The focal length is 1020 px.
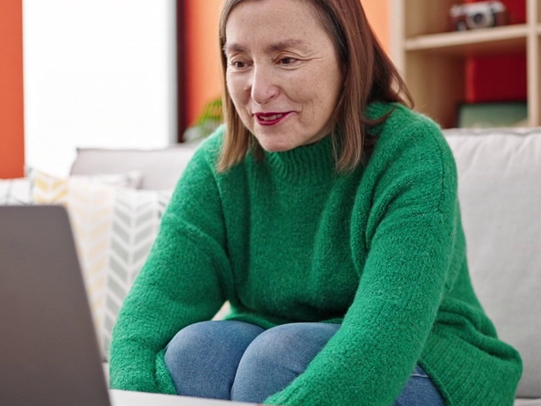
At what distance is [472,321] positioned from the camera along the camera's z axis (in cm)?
145

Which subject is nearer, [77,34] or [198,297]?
[198,297]

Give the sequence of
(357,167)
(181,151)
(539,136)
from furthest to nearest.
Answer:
(181,151), (539,136), (357,167)

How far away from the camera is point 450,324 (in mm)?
1409

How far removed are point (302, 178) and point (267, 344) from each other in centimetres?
32

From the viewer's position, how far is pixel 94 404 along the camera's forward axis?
754 mm

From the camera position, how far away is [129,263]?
1.99m

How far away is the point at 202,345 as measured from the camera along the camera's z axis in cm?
127

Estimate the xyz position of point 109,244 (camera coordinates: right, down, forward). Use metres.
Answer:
(-0.32, 0.08, 2.00)

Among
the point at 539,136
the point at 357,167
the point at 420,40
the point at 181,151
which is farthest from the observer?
the point at 420,40

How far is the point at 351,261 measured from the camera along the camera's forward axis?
4.57ft

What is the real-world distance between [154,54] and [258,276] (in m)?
2.41

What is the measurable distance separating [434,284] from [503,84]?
91.4 inches

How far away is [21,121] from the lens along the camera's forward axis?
284 centimetres

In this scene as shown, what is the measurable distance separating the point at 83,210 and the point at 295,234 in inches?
28.1

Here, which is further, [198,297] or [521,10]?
[521,10]

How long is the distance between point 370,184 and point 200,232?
0.27m

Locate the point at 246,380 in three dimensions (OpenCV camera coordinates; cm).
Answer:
(-3, 21, 120)

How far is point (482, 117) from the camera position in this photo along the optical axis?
323cm

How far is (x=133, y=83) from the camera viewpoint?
3.60 meters

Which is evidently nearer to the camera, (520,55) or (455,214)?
(455,214)

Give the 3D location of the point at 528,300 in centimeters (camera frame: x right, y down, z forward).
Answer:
(41, 16, 168)

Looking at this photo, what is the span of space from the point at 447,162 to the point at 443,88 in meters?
2.04
